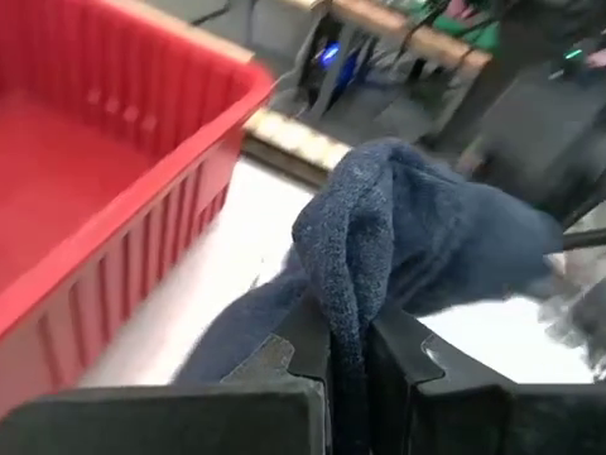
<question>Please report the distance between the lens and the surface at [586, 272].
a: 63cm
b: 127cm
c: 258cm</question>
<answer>a</answer>
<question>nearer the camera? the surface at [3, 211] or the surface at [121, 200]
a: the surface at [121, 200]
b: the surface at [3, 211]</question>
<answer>a</answer>
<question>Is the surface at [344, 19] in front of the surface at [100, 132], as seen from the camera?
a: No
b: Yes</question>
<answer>a</answer>
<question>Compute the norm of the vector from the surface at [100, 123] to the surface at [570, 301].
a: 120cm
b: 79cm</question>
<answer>b</answer>
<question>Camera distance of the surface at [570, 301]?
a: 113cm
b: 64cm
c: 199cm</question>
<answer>b</answer>
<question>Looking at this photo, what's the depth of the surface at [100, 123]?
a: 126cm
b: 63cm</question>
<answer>b</answer>
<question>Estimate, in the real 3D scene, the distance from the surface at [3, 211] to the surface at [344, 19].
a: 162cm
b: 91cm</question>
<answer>a</answer>
